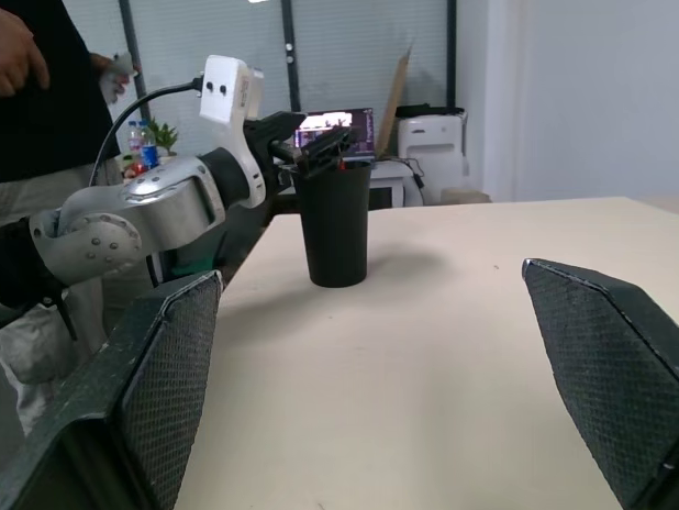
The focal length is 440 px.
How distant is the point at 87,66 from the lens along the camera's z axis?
35.15 inches

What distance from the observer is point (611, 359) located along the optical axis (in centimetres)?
7.2

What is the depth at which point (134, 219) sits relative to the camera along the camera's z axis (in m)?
0.30

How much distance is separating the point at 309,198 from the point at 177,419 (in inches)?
13.08

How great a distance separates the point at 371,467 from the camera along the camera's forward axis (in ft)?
0.69

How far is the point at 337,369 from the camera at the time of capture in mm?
292

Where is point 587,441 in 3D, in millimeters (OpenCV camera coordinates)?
(46, 34, 80)

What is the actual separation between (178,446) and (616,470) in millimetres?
72

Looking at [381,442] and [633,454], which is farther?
[381,442]

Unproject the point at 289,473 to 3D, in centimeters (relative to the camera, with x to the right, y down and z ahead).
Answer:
(-2.5, 10.7, 20.9)

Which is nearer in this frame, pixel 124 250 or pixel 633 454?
pixel 633 454

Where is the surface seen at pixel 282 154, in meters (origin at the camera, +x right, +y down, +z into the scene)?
(-0.048, -0.084, 0.360)

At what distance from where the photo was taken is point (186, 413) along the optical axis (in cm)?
7.5

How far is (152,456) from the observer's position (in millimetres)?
63

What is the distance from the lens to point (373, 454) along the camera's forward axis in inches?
8.55

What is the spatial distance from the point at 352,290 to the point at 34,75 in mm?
774

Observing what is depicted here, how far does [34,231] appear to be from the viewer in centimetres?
29.8

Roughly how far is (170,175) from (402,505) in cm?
26.2

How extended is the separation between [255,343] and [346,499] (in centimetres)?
15.9

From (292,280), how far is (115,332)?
38.5 centimetres

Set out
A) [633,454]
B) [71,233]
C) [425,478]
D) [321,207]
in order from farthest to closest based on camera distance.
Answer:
[321,207] > [71,233] > [425,478] > [633,454]

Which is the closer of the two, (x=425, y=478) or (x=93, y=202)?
(x=425, y=478)

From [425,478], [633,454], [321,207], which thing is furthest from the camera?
[321,207]
